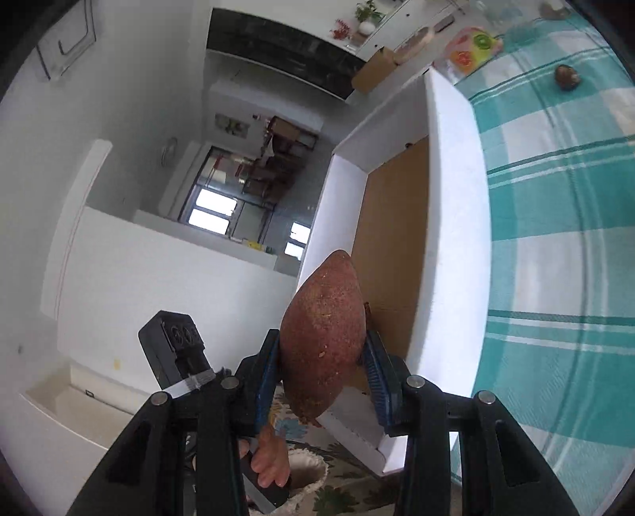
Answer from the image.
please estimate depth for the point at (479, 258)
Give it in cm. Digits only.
19.9

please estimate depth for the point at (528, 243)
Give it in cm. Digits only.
17.9

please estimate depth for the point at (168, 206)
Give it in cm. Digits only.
401.7

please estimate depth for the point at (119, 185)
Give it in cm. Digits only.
229.8

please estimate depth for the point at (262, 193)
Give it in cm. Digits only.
497.9

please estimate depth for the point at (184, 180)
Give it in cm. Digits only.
439.5

